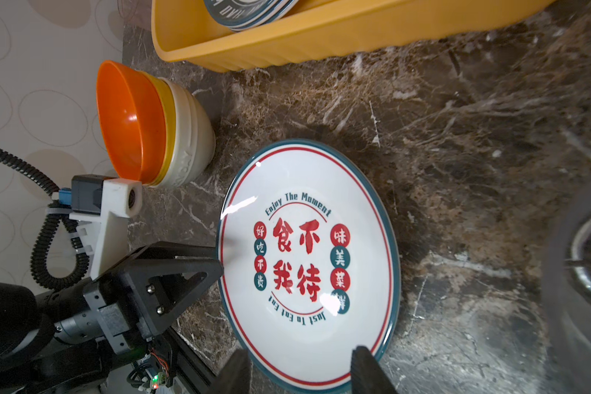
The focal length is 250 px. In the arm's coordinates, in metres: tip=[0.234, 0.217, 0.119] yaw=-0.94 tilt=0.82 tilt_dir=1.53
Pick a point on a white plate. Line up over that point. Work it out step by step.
White plate: at (309, 282)
Where the gripper would land: (385, 303)
Error right in the image ≈ -0.073 m
Error up in the image ≈ 0.000 m
Image right, in the arm's axes = (cos(yaw), sin(yaw)) = (cos(-0.94), sin(-0.94)) = (0.590, -0.808)
Image up, in the arm's axes = (-sin(yaw), cos(yaw)) = (0.808, 0.590)
Move = error right × image right + error up × image up = -0.073 × (0.590, -0.808) + 0.000 × (0.808, 0.590) = (-0.043, 0.059) m
Goal = tip + move = (0.234, 0.217) + (-0.043, 0.059) = (0.191, 0.276) m
Length of the move = √((-0.043)² + 0.059²) = 0.073 m
Lined up before moving (within 0.02 m)? 0.073 ≥ 0.02, so no
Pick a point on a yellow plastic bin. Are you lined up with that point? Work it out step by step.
Yellow plastic bin: at (327, 28)
Where the gripper would land: (385, 303)
Error right in the image ≈ -0.013 m
Error up in the image ≈ 0.148 m
Image right, in the arm's axes = (cos(yaw), sin(yaw)) = (cos(-0.94), sin(-0.94)) = (0.590, -0.808)
Image up, in the arm's axes = (-sin(yaw), cos(yaw)) = (0.808, 0.590)
Move = error right × image right + error up × image up = -0.013 × (0.590, -0.808) + 0.148 × (0.808, 0.590) = (0.112, 0.098) m
Goal = tip + move = (0.234, 0.217) + (0.112, 0.098) = (0.346, 0.315) m
Length of the move = √(0.112² + 0.098²) = 0.149 m
Lined up (within 0.02 m)? 0.149 ≥ 0.02, so no
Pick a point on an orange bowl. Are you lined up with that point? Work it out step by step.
Orange bowl: at (132, 159)
Where the gripper would land: (385, 303)
Error right in the image ≈ -0.276 m
Error up in the image ≈ 0.120 m
Image right, in the arm's axes = (cos(yaw), sin(yaw)) = (cos(-0.94), sin(-0.94)) = (0.590, -0.808)
Image up, in the arm's axes = (-sin(yaw), cos(yaw)) = (0.808, 0.590)
Move = error right × image right + error up × image up = -0.276 × (0.590, -0.808) + 0.120 × (0.808, 0.590) = (-0.066, 0.294) m
Goal = tip + move = (0.234, 0.217) + (-0.066, 0.294) = (0.168, 0.511) m
Length of the move = √((-0.066)² + 0.294²) = 0.301 m
Lined up (within 0.02 m)? 0.301 ≥ 0.02, so no
